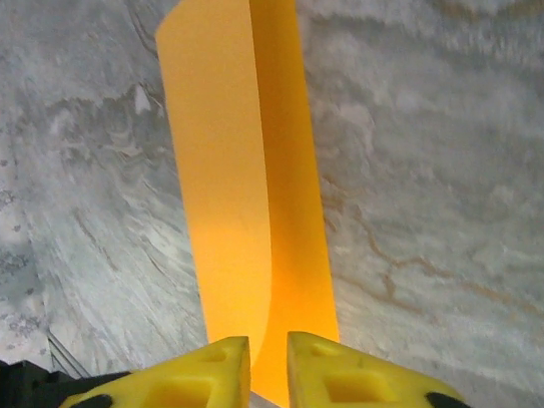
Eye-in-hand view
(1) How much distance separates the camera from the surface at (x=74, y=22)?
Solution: 0.315 m.
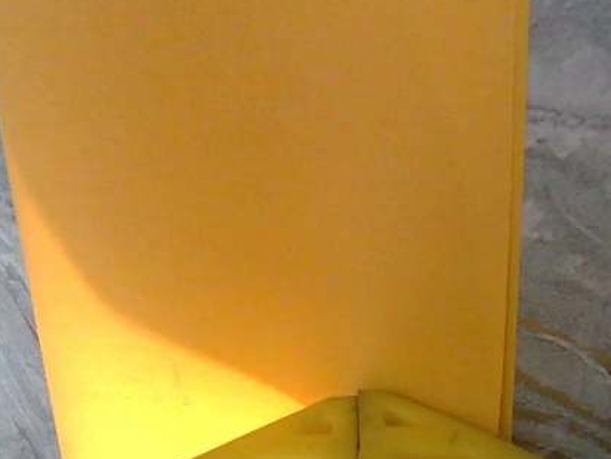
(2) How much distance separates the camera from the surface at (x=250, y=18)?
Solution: 0.090 m.
